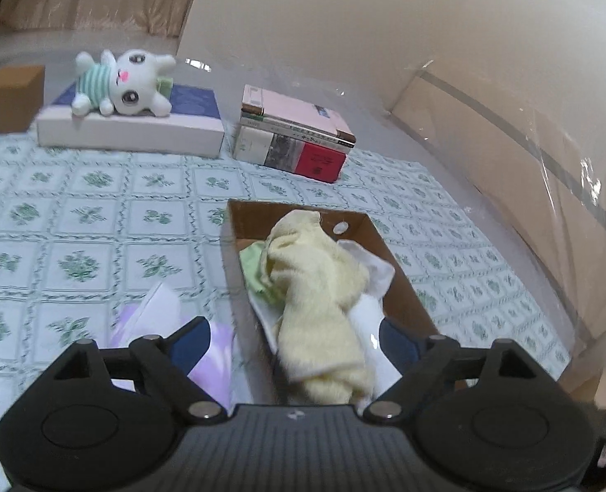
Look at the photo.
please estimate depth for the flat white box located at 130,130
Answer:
0.436m
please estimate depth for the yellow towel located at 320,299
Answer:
0.264m
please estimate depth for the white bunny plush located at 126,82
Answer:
0.392m
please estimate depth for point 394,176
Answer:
0.835m
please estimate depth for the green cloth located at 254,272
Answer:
0.307m
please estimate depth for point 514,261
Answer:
0.802m
